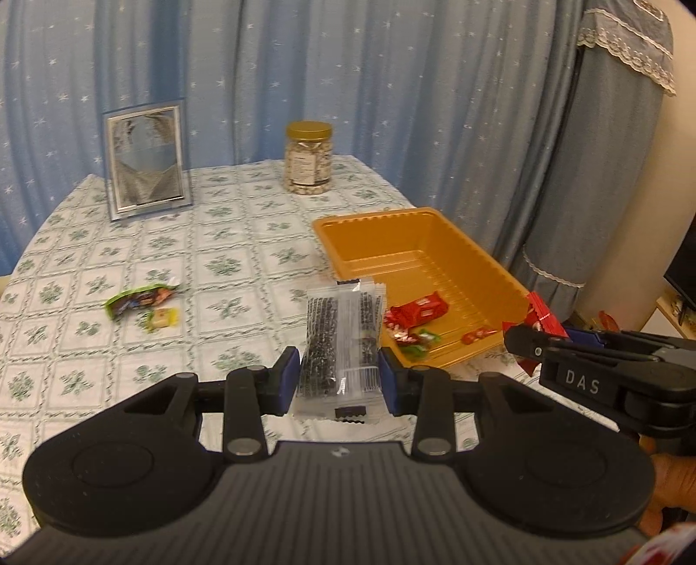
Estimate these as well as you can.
The red wrapper at (419,311) lies at roughly 37.8 centimetres from the camera.
In this image, the depth of pixel (211,39) is roughly 56.5 centimetres.
Of the two, pixel (537,235) and the green wrapper at (139,298), the one nearest the camera is the green wrapper at (139,298).
The distance between the lens and the yellow candy at (162,317) is 35.5 centimetres.
A straight line from the floral tablecloth at (244,260) to the orange tray at (417,230) would be 27.6 centimetres long.
The actual distance between the red wrapper at (419,311) and the gold lid at (309,131) is close to 41.9 centimetres.
Relative to the orange tray at (417,230), the gold lid at (309,131) is further back by 7.9 centimetres.
The depth at the floral tablecloth at (244,260) is 46.9 centimetres.
